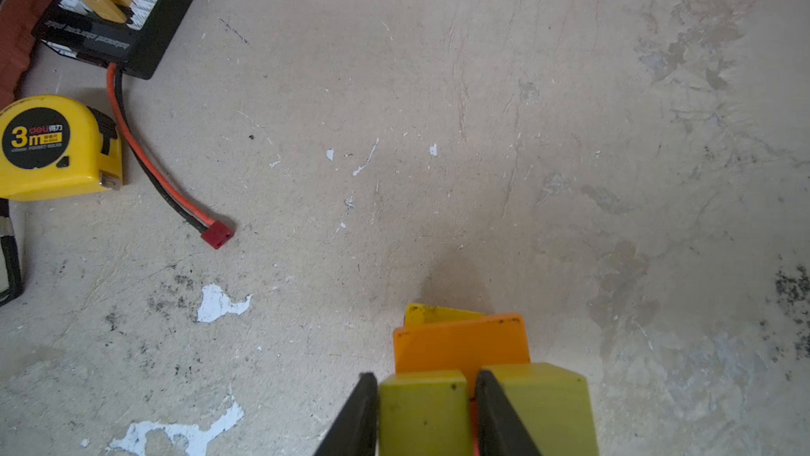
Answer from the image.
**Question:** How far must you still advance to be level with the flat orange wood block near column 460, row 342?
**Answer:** About 0.030 meters.

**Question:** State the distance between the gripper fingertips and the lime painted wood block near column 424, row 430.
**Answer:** About 0.011 meters.

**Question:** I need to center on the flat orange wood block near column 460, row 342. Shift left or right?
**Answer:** Right.

